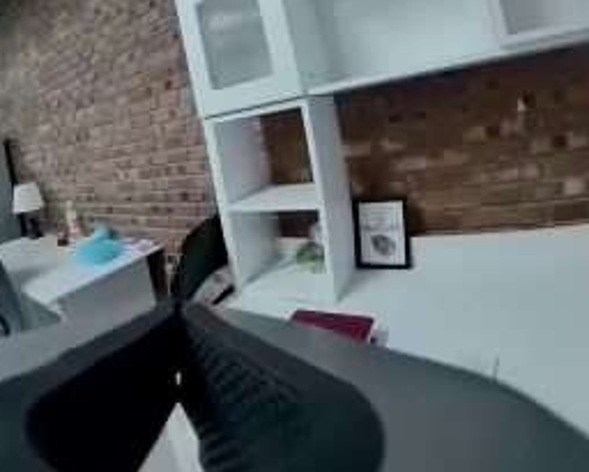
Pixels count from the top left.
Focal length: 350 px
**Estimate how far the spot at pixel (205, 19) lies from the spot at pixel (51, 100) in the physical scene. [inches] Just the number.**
57.2

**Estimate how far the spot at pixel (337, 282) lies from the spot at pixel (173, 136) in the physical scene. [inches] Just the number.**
33.9

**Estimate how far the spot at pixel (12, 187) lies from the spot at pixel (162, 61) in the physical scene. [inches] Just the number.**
69.6

